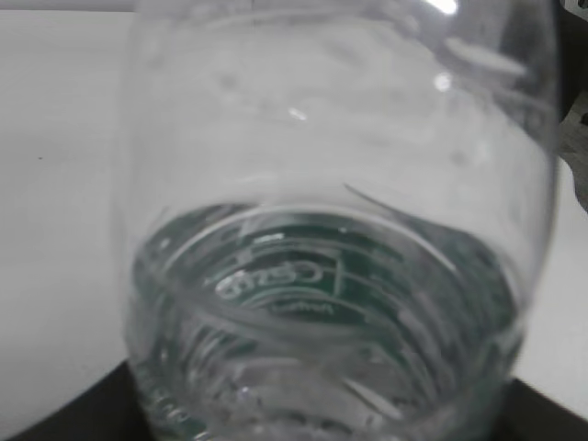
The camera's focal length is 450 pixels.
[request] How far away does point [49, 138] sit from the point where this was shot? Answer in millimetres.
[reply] 258 millimetres
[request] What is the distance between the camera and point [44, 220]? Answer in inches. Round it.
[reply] 8 inches
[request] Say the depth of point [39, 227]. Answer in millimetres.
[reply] 207 millimetres
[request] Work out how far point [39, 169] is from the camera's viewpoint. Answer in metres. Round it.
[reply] 0.24 metres
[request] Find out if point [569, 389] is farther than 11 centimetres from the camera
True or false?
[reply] True
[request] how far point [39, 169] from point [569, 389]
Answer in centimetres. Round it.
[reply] 27 centimetres
